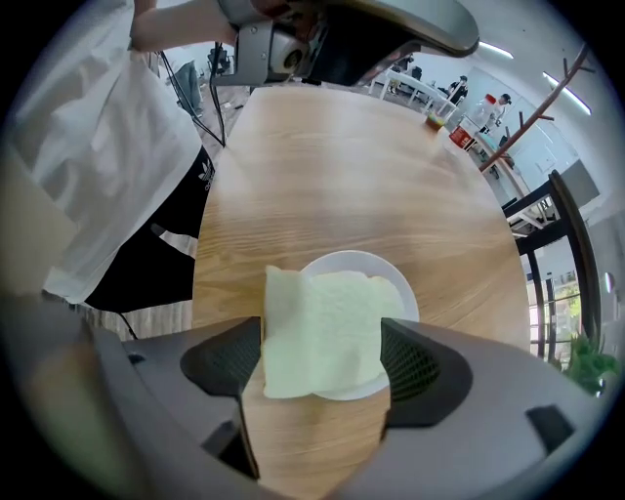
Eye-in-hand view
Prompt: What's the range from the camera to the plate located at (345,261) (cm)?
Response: approximately 17.2 cm

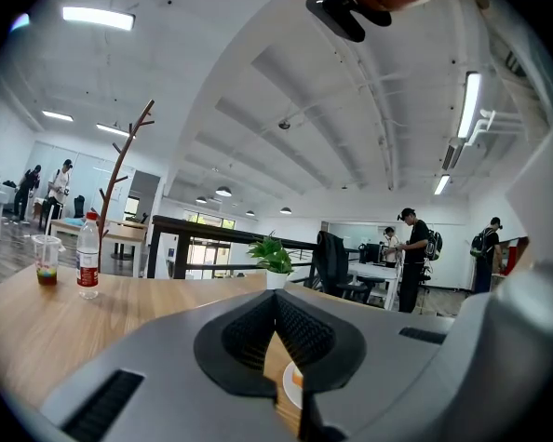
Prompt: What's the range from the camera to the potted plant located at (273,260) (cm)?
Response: approximately 62.6 cm

